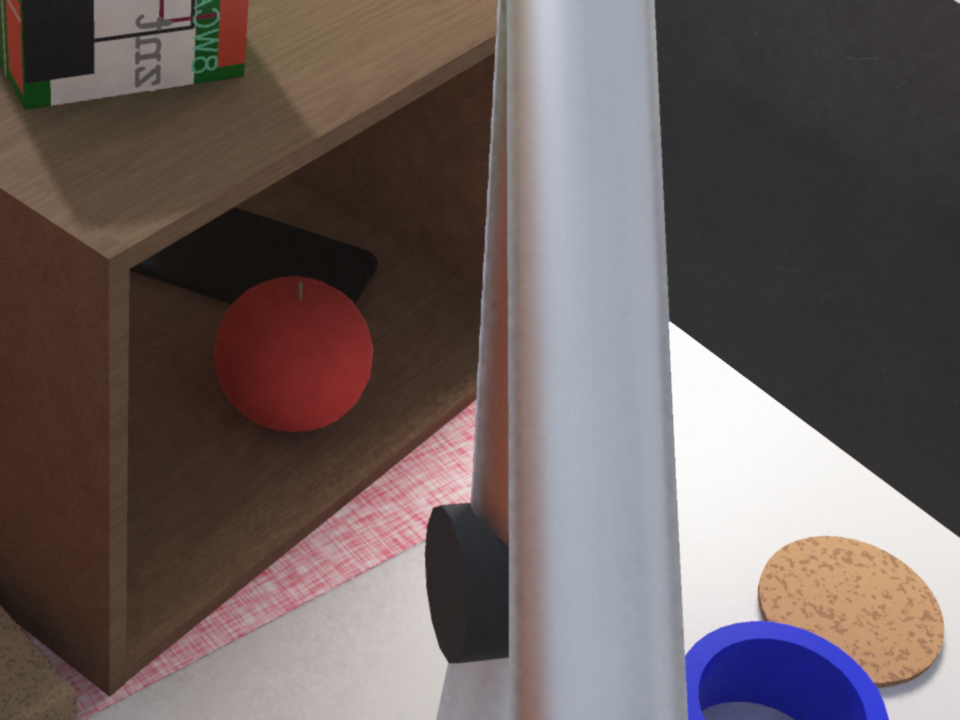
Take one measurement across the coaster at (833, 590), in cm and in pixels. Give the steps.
Real size ≈ 9.4 cm
Opposite edges: (773, 555), (938, 653)
Size in the image = √((938 - 773)² + (653 - 555)²) = 192 px
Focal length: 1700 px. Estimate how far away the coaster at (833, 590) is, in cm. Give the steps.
Distance = focal length × real size / size in the image = 1700 × 9.4 / 192 = 83.2 cm
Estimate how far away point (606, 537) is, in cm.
40.4
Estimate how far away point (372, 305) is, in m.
0.970
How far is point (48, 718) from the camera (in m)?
0.715
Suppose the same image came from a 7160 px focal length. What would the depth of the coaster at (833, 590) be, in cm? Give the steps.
Distance = focal length × real size / size in the image = 7160 × 9.4 / 192 = 350.5 cm
